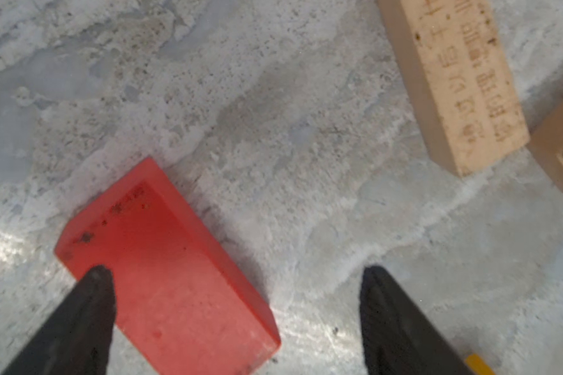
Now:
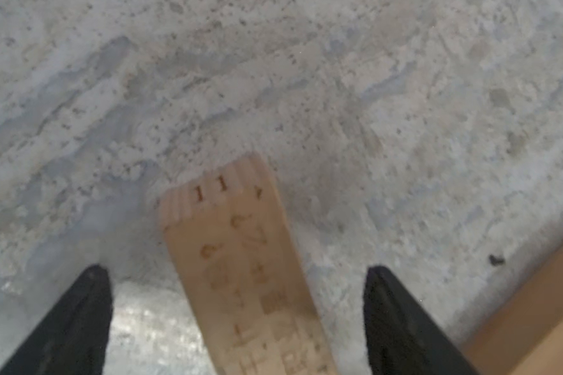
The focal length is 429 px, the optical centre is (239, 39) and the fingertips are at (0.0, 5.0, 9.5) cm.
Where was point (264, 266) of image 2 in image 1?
out of view
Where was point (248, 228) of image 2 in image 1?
out of view
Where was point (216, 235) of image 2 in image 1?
out of view
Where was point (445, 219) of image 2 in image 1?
out of view
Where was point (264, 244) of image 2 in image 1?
out of view
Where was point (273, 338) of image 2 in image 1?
[454, 10]
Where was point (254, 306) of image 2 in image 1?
out of view
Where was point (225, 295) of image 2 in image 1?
out of view
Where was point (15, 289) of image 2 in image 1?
out of view
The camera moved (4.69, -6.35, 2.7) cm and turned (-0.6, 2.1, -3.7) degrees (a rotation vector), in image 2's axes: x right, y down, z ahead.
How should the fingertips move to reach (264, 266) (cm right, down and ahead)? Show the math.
In image 1: out of view, so can't triangulate
Depth by eye: about 8.8 cm
Right of the camera: about 0.5 cm
Down from the camera: about 4.4 cm
Offset = (right, down, depth) - fingertips = (0.5, 4.4, 8.8) - (0.0, 5.0, 9.5) = (0.5, -0.6, -0.7) cm
If I closed now, would that point be between the fingertips? yes
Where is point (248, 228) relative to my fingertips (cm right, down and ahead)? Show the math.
In image 1: out of view, so can't triangulate
Depth by eye: about 8.7 cm
Right of the camera: about 0.2 cm
Down from the camera: about 3.6 cm
Offset = (right, down, depth) - fingertips = (0.2, 3.6, 8.7) - (0.0, 5.0, 9.5) = (0.2, -1.4, -0.8) cm
If I closed now, would that point be between the fingertips? maybe
